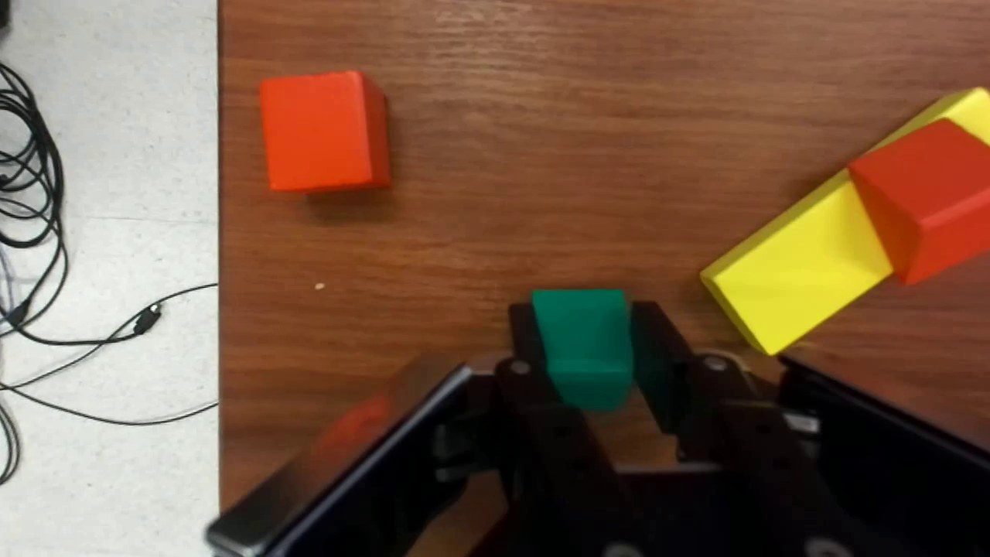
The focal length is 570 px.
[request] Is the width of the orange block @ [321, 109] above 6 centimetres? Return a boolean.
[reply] false
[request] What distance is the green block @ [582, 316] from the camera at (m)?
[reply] 0.175 metres
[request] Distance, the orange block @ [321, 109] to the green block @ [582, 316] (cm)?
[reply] 9.6 centimetres
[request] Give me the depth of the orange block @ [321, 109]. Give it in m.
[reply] 0.153 metres
